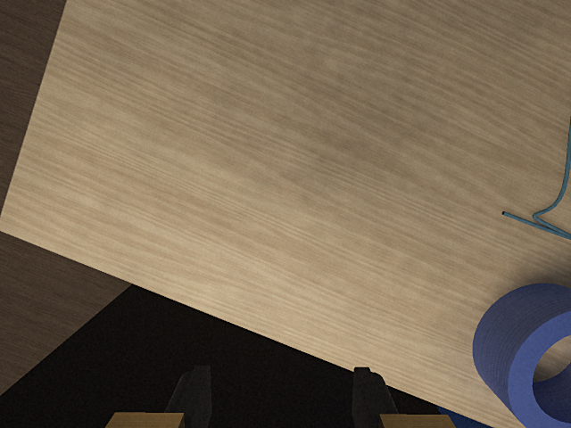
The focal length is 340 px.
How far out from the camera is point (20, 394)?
1.424 feet

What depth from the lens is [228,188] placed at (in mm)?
276

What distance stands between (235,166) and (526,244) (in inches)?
9.87

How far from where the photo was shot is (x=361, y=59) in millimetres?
261

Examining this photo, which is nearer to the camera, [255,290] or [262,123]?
[262,123]

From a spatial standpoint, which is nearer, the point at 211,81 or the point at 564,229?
the point at 211,81

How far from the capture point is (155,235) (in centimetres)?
28.2

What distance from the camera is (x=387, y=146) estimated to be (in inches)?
10.69

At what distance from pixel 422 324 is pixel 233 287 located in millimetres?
167

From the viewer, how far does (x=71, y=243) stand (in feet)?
0.925

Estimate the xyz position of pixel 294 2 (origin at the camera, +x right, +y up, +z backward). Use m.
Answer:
(0.007, 0.158, -0.253)

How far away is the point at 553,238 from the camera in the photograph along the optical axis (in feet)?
0.937

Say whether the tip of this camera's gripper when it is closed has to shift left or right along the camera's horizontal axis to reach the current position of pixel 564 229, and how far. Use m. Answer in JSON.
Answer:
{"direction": "right", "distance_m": 0.234}

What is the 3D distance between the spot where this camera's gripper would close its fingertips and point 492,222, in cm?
23.1

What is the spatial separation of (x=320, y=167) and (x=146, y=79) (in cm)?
15.0

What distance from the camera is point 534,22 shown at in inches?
10.14

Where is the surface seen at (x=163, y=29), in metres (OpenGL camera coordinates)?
(-0.091, 0.138, -0.256)

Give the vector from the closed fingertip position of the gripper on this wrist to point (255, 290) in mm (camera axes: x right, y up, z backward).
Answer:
(-24, 10, -145)

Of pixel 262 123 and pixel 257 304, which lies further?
pixel 257 304

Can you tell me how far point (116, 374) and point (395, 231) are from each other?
1.601 ft

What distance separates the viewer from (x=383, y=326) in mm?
297

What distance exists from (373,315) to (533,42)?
24.9 centimetres

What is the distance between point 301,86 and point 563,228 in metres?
0.247

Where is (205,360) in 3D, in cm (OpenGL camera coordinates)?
(-15.1, -27.8, -64.6)
